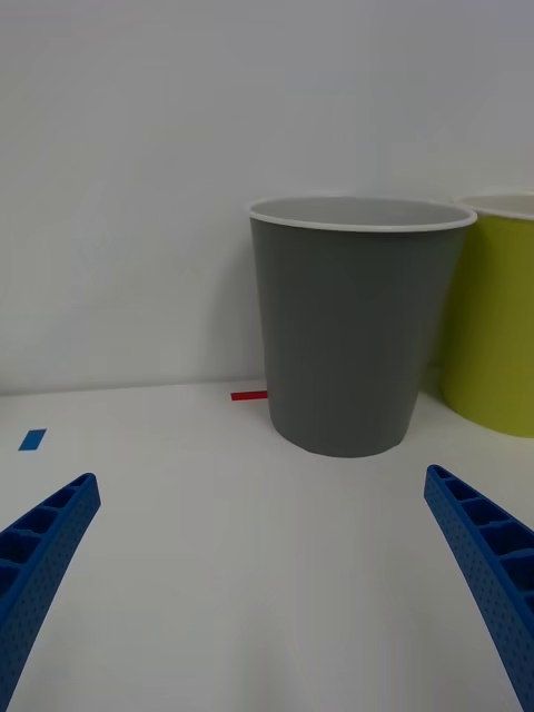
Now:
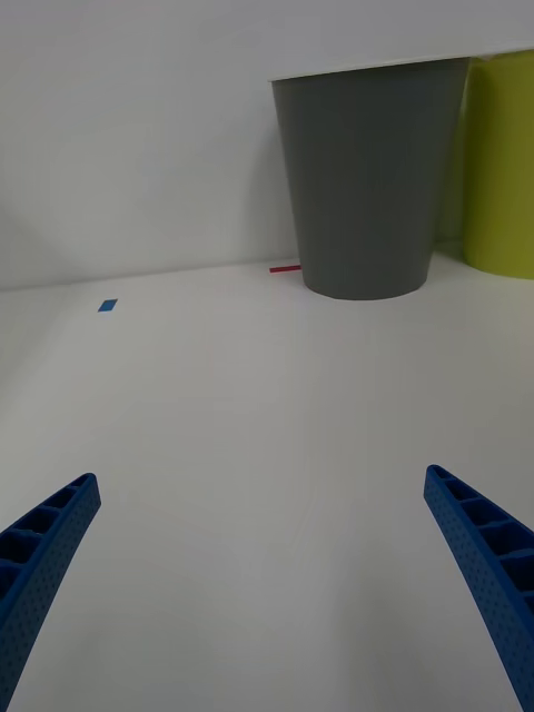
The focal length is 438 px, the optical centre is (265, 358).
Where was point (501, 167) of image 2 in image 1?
[492, 322]
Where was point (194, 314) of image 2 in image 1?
[141, 464]
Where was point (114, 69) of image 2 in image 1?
[64, 170]
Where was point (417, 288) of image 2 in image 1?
[400, 441]
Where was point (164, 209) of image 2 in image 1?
[112, 321]
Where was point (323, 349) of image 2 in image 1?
[302, 545]
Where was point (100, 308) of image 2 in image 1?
[23, 444]
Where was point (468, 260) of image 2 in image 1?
[450, 403]
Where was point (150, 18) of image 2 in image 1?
[112, 123]
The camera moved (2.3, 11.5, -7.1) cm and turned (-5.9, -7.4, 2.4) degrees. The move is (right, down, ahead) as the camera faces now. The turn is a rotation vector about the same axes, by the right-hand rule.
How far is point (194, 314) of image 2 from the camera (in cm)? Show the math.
In image 1: (141, 464)
Lens distortion: small
Without the rotation = (141, 464) rotated by (5.9, 7.4, -2.4) degrees = (205, 419)
Shift in y = 419 − 314 = 105 px
Pixels from centre = 419 − 358 = 61 px
Depth = (focal length × move down − pixels from centre × move ahead) / shift = (438 × 11.5 − 61 × (-7.1)) / 105 = (5037 − (-433.1)) / 105 = 5470.1 / 105 = 52.1 cm
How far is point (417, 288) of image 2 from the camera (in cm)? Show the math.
In image 1: (400, 441)
Lens distortion: small
Without the rotation = (400, 441) rotated by (5.9, 7.4, -2.4) degrees = (465, 391)
Shift in y = 391 − 288 = 103 px
Pixels from centre = 391 − 358 = 33 px
Depth = (focal length × move down − pixels from centre × move ahead) / shift = (438 × 11.5 − 33 × (-7.1)) / 103 = (5037 − (-234.3)) / 103 = 5271.3 / 103 = 51.2 cm
